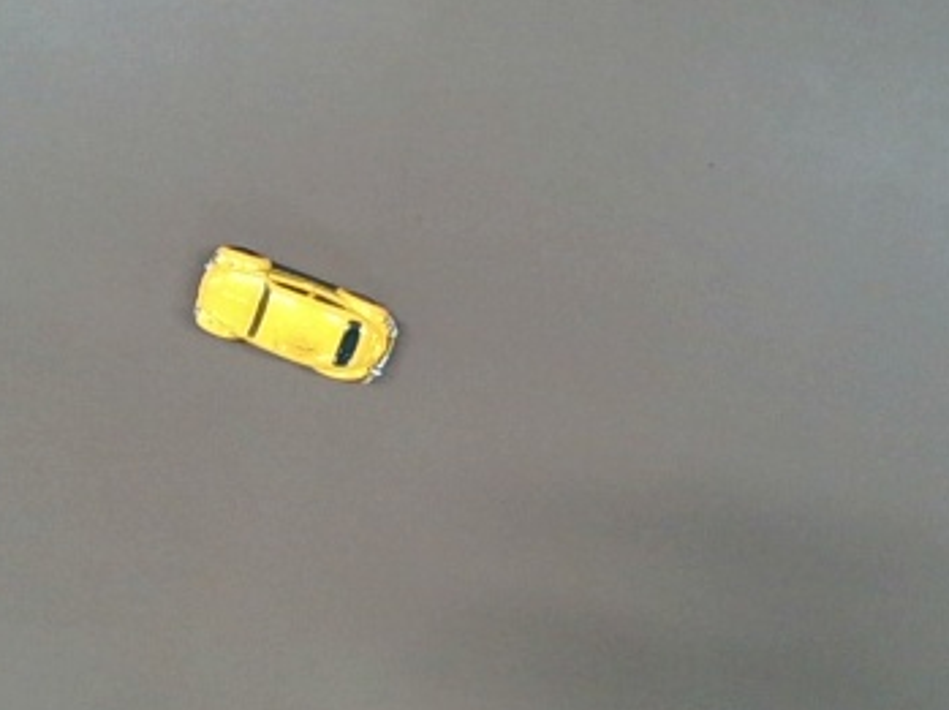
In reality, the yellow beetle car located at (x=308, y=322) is 0.044 meters wide.
